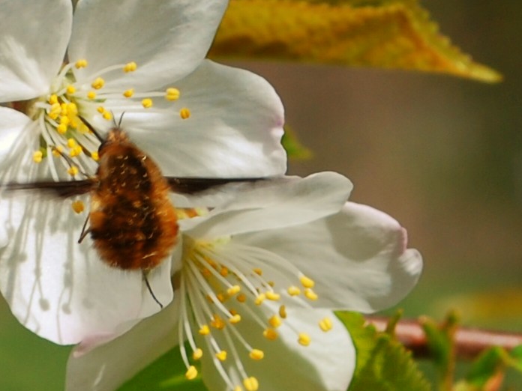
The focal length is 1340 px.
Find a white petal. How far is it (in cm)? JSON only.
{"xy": [71, 278], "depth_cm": 11.5}
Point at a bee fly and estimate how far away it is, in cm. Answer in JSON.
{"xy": [129, 204], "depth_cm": 11.3}
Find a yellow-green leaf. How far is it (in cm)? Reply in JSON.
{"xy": [331, 16], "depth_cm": 13.3}
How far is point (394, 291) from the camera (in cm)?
11.7
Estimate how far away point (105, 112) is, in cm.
12.2
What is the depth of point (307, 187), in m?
0.11
